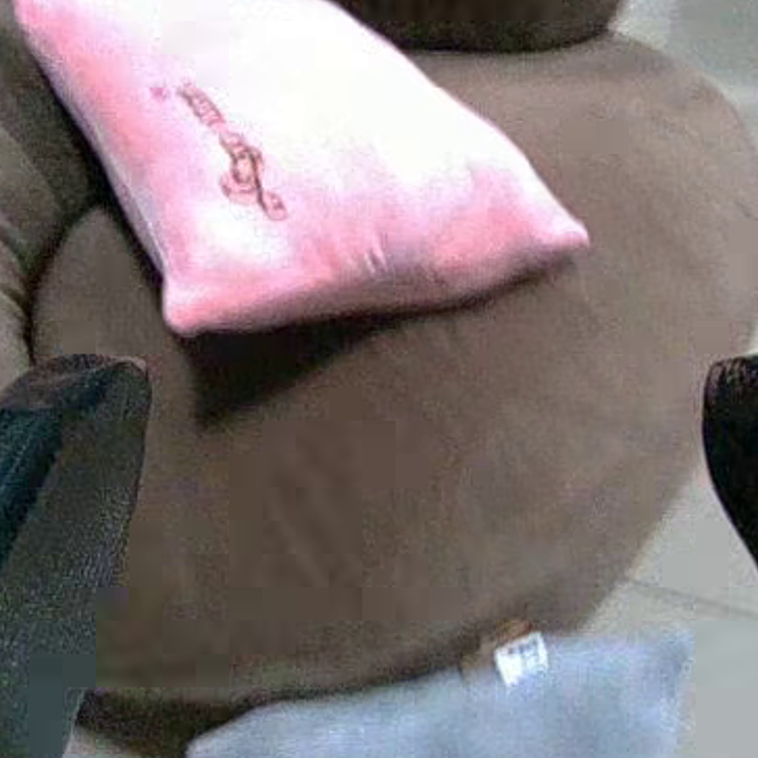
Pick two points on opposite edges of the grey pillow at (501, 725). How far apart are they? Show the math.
Real size ≈ 24.6 cm
Edges: (225, 725), (679, 725)
Size in the image = 679 - 225 = 454 px
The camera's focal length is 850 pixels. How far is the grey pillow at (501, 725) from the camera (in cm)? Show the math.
Depth = focal length * real size / size in the image = 850 * 24.6 / 454 = 46.1 cm
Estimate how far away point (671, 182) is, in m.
0.635
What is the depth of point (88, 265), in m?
0.662
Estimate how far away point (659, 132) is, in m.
0.681
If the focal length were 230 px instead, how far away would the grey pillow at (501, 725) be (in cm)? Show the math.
Depth = focal length * real size / size in the image = 230 * 24.6 / 454 = 12.5 cm
